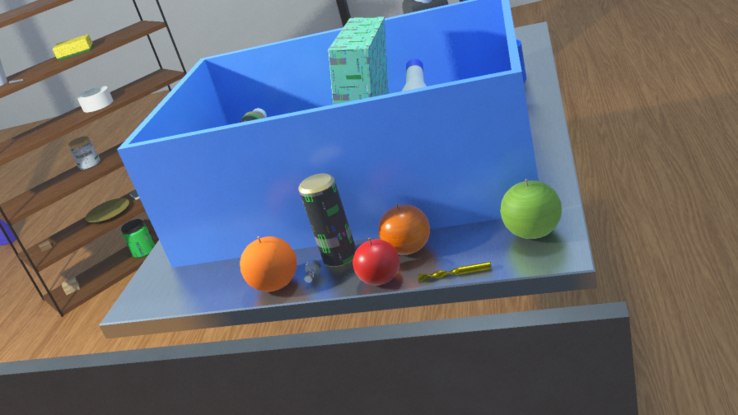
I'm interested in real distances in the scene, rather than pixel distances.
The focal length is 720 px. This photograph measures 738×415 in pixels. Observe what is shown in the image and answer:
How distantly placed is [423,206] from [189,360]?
47.8cm

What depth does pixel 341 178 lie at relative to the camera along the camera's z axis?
106.4 centimetres

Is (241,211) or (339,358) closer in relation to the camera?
(339,358)

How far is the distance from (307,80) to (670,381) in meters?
1.003

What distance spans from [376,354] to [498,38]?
831mm

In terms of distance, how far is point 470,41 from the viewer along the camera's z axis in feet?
4.364

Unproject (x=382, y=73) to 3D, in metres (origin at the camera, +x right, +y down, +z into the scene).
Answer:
(0.023, -0.229, 1.238)

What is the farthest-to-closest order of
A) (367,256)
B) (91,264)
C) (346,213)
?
(91,264) → (346,213) → (367,256)

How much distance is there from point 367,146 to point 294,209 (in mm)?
159

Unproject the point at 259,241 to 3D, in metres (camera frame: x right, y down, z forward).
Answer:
(-0.157, 0.049, 1.035)

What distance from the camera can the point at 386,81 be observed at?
51.02 inches

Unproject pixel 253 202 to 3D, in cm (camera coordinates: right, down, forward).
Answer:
(-17.7, -0.7, 110.5)

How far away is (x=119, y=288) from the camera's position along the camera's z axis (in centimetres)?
250.3

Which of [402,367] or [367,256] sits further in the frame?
[367,256]

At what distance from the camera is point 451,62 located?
135.5cm

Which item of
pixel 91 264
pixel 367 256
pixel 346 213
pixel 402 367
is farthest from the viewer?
pixel 91 264

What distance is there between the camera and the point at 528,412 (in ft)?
2.182

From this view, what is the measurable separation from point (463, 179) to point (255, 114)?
47.5 cm

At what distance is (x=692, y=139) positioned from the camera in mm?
2403

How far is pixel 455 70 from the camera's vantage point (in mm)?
1362

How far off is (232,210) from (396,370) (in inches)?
20.91

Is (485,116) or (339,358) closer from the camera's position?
(339,358)

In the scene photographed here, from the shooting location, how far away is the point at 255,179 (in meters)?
1.083
